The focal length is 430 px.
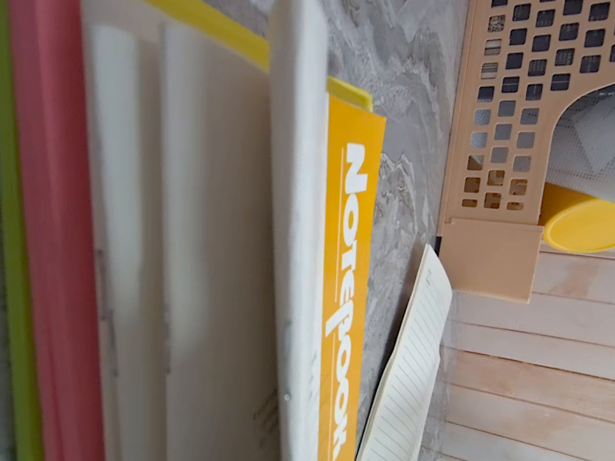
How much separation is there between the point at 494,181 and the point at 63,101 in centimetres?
41.9

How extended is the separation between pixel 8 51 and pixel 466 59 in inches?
17.46

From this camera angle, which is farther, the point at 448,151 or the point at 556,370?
the point at 556,370

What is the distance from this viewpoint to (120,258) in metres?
0.07

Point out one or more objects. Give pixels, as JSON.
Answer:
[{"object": "cover", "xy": [343, 291]}]

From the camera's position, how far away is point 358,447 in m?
0.29

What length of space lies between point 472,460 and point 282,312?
2.820ft

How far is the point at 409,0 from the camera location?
0.29m

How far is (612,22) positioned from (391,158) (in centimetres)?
26.3

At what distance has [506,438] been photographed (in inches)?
29.57

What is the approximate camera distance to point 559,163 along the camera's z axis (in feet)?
1.43

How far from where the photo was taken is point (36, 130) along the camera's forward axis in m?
0.07

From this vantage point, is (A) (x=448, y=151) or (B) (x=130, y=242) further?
(A) (x=448, y=151)

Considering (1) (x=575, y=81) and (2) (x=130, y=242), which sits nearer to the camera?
(2) (x=130, y=242)

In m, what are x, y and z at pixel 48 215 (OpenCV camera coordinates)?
(-0.046, -0.002, 0.075)

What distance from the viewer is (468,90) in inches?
17.59

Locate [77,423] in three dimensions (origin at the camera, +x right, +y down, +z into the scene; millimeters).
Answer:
(-46, 36, 79)

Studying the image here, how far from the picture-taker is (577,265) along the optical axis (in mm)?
723
